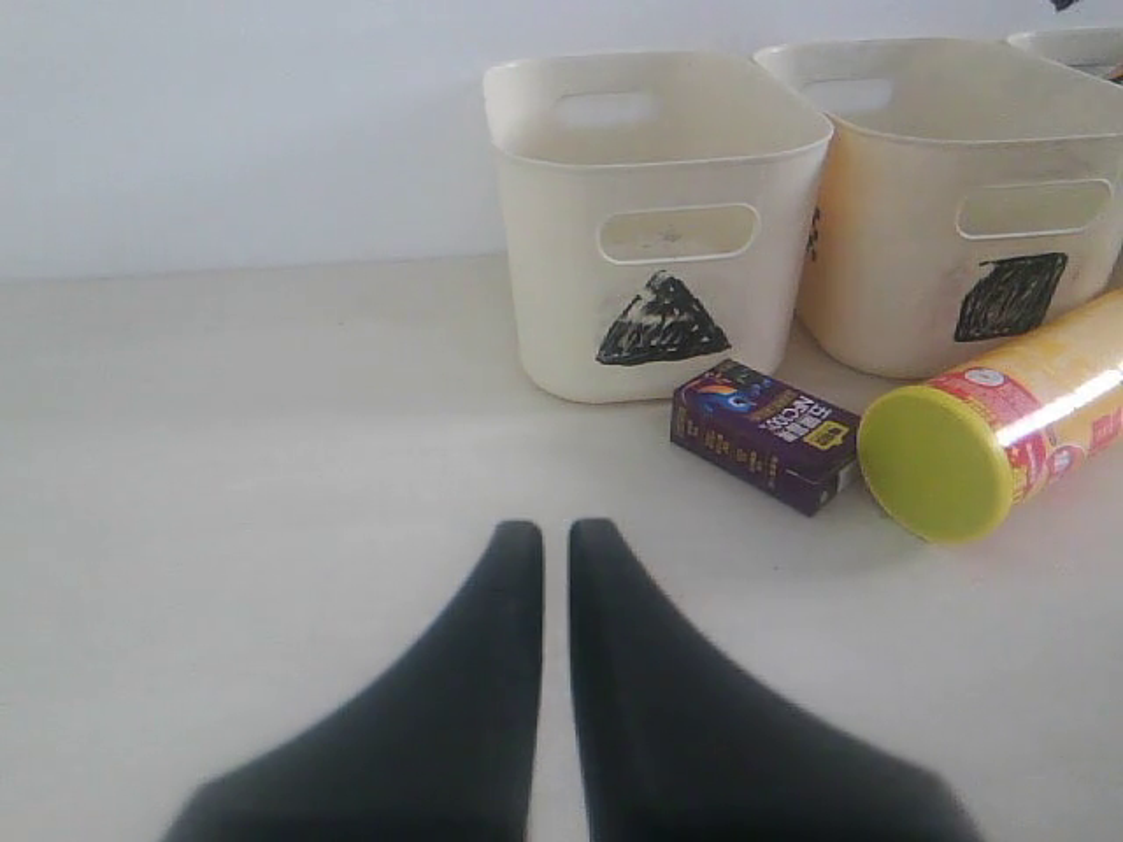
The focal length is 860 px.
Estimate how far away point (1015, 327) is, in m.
0.475
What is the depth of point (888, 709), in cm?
31.1
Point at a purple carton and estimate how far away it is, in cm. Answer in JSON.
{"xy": [767, 432], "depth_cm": 40.2}
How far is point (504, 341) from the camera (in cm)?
55.5
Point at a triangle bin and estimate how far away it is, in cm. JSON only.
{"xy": [658, 228], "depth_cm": 46.8}
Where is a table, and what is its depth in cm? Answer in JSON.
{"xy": [265, 456], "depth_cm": 45.3}
